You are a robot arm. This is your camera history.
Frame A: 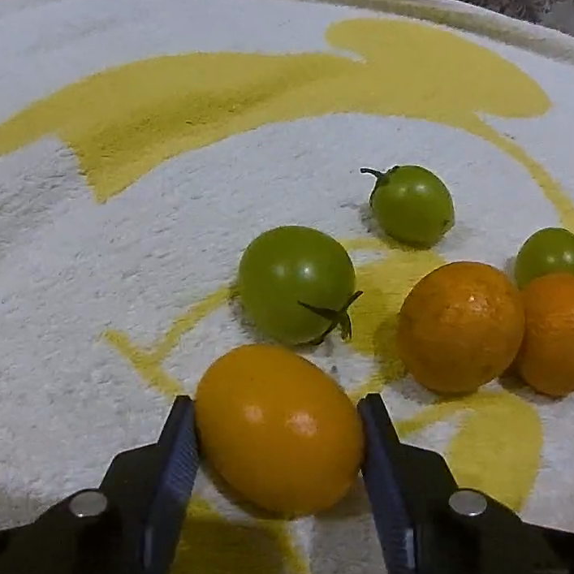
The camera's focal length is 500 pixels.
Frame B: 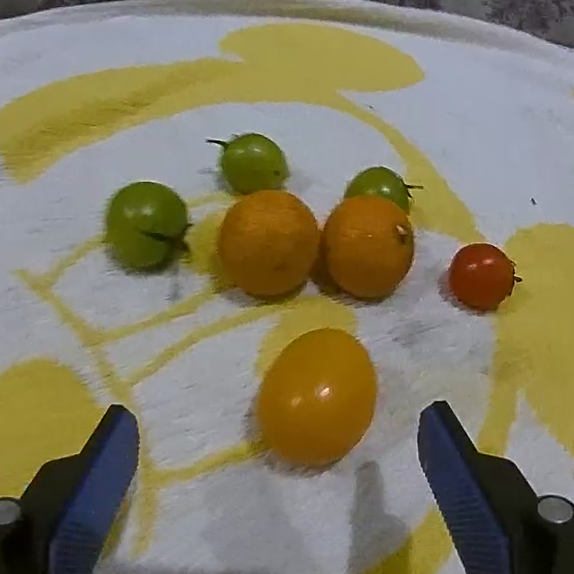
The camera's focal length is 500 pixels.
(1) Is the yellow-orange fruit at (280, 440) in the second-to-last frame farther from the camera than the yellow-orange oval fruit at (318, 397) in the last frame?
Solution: No.
